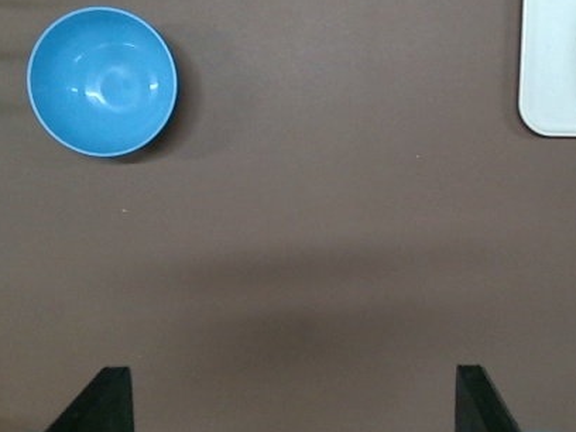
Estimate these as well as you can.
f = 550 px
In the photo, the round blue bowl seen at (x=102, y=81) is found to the left of the gripper.
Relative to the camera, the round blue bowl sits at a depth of 20.9 inches.
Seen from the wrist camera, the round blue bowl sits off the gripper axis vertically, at 4.6 inches up.
